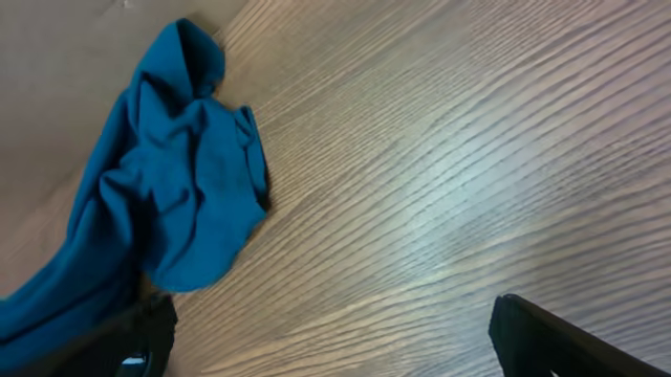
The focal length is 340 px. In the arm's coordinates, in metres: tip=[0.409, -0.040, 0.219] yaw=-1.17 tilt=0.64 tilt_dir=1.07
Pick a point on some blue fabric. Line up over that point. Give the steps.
Blue fabric: at (169, 213)
Going straight down, the gripper lands at: (442, 241)
Error right in the image ≈ -0.297 m
Error up in the image ≈ 0.022 m
Image right, in the arm's axes = (cos(yaw), sin(yaw)) = (cos(-1.17), sin(-1.17)) = (0.390, -0.921)
Image up, in the arm's axes = (-sin(yaw), cos(yaw)) = (0.921, 0.390)
Move = error right × image right + error up × image up = -0.297 × (0.390, -0.921) + 0.022 × (0.921, 0.390) = (-0.096, 0.282) m
New position = tip + move = (0.409, -0.040) + (-0.096, 0.282) = (0.313, 0.242) m
Length of the move = √((-0.096)² + 0.282²) = 0.298 m
Lined up before moving (within 0.02 m)? 0.298 ≥ 0.02, so no
